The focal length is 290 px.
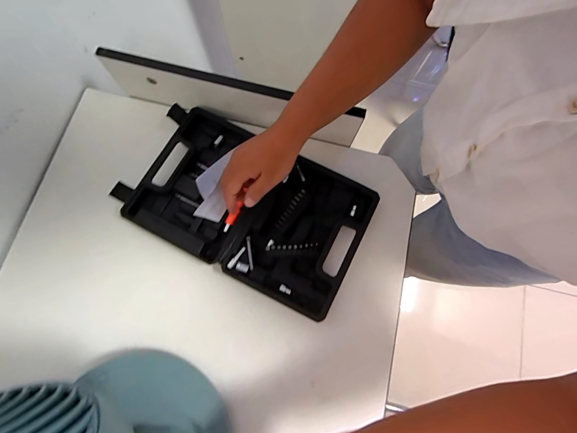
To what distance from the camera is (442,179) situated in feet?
0.947

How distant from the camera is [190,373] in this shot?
1.375ft

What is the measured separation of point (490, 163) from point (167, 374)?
0.458 metres

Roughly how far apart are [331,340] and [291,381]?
8.5cm

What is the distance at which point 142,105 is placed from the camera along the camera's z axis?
0.513m

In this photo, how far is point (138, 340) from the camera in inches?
17.12

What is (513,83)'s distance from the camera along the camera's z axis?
19.5 cm

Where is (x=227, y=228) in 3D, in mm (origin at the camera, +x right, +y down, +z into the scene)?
(-94, 17, 447)

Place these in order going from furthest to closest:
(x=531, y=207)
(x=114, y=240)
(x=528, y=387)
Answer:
(x=114, y=240), (x=528, y=387), (x=531, y=207)

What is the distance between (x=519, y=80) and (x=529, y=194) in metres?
0.079

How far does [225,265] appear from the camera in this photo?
42.2 centimetres

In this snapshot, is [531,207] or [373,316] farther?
[373,316]

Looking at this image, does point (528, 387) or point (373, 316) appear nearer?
point (528, 387)

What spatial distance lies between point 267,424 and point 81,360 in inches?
10.62

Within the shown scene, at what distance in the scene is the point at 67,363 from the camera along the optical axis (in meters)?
0.407

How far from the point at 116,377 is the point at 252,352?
0.594ft

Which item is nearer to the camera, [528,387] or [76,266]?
[528,387]

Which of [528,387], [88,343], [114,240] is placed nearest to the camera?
[528,387]

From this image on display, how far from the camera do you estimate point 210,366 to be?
0.431m

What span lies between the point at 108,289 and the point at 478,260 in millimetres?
582

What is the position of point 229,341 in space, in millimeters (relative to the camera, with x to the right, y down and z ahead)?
(-92, 195, 461)

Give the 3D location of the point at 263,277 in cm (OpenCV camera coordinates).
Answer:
(-3.7, 8.9, 43.0)

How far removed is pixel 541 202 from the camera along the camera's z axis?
0.645ft
